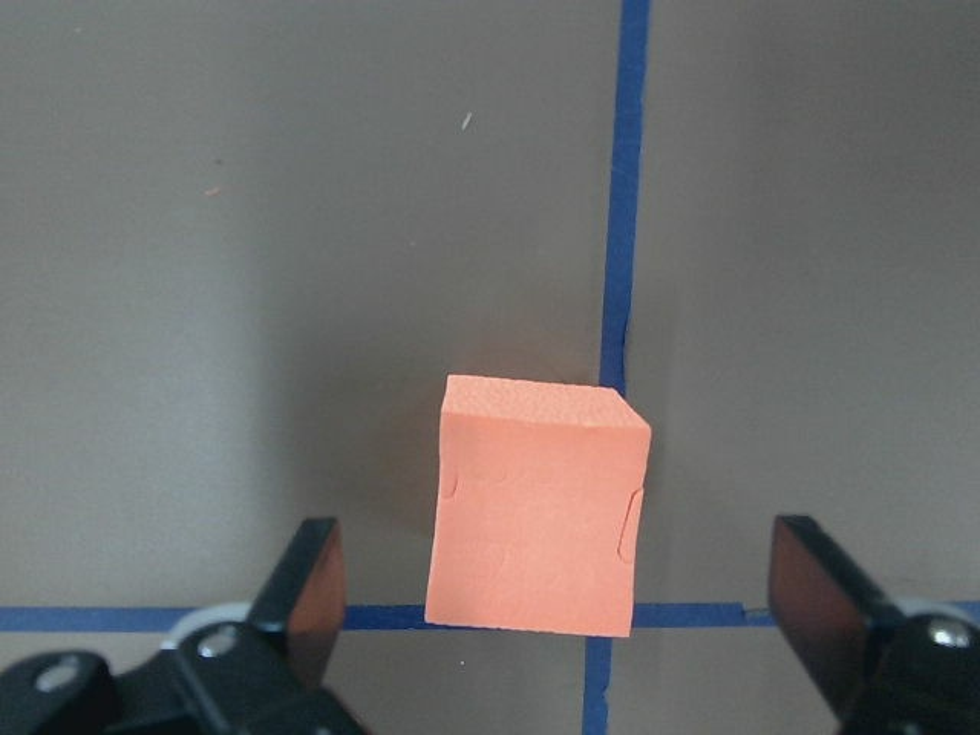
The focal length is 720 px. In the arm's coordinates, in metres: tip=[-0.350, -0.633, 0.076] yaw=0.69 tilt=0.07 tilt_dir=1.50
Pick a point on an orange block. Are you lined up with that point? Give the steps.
Orange block: pixel (542, 460)
Spot straight below the gripper: (541, 485)
Gap right in the image ≈ 0.001 m
Gap up in the image ≈ 0.007 m
Image right, in the arm's axes = (cos(yaw), sin(yaw)) = (cos(0.69), sin(0.69)) = (0.771, 0.637)
Image up, in the arm's axes = (-sin(yaw), cos(yaw)) = (-0.637, 0.771)
Move = gap right * image right + gap up * image up = 0.001 * (0.771, 0.637) + 0.007 * (-0.637, 0.771) = (-0.004, 0.006) m
Goal = tip + move = (-0.350, -0.633) + (-0.004, 0.006) = (-0.354, -0.627) m
Length of the move = sqrt((-0.004)^2 + 0.006^2) = 0.007 m
Lined up (within 0.02 m)? 0.007 < 0.02, so yes
